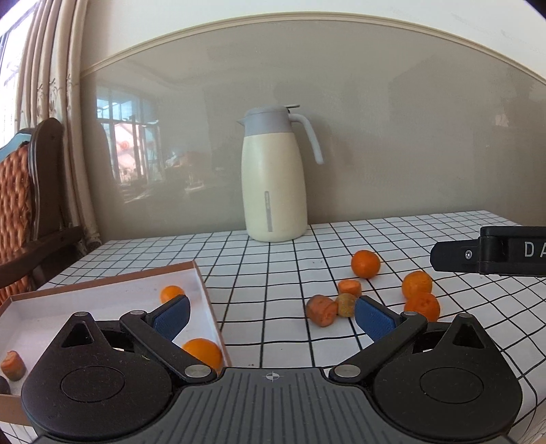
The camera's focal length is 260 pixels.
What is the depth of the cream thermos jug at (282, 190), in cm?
51.6
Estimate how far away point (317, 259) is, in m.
0.419
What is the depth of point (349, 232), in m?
0.528
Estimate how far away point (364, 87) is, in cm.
53.6
